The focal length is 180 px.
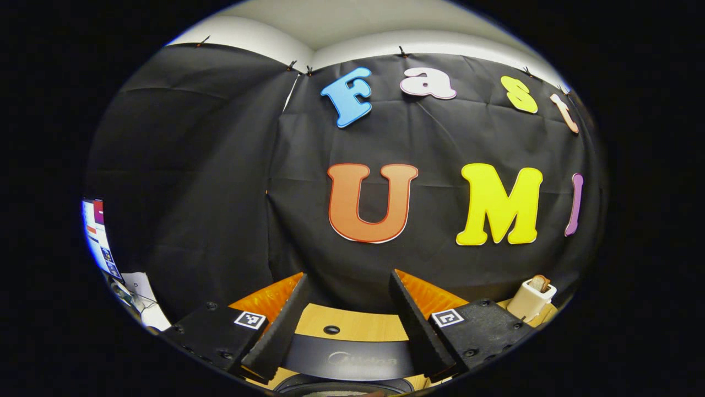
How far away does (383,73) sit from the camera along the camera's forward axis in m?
0.55

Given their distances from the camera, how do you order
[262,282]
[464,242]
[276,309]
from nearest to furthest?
1. [276,309]
2. [464,242]
3. [262,282]

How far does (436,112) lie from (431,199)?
1.117ft

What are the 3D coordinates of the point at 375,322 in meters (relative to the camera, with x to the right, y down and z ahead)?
(0.087, 0.492, 0.472)

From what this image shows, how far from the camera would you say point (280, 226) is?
652 mm

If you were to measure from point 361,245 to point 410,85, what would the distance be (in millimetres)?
693

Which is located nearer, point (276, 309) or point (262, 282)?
point (276, 309)

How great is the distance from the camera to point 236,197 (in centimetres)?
57.6

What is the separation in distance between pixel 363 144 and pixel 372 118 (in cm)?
12.4

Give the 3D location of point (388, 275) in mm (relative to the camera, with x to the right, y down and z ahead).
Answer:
(117, 270, 501)

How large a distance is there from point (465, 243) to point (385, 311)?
1.299 feet

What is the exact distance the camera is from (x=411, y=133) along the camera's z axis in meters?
0.52

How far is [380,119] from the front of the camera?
566mm

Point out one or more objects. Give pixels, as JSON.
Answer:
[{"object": "toaster", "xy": [531, 298]}, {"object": "monitor", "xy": [98, 237]}]

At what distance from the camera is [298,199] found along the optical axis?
0.63 metres

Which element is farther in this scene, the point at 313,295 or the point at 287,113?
the point at 287,113

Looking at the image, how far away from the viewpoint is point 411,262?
482mm

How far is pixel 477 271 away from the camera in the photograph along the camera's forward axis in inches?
15.93
